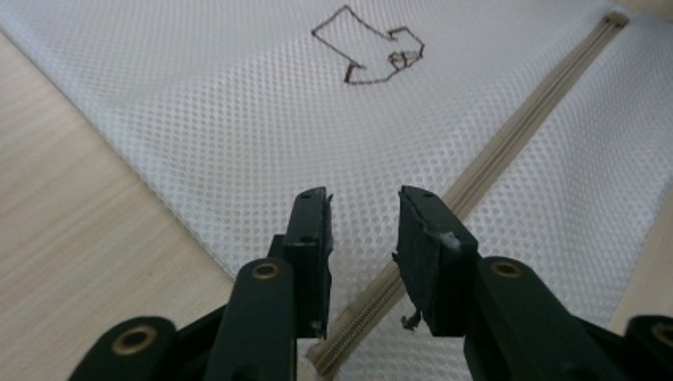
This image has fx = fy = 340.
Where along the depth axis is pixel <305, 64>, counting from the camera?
Approximately 20.4 cm.
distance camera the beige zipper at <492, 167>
Depth: 17.8 cm.
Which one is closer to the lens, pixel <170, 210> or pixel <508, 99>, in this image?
Pixel <170, 210>, by the look of it.
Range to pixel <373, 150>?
Estimated at 18.1 cm.
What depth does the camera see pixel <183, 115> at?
I'd estimate 17.7 cm.
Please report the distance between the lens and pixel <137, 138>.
Close to 16.7 cm.
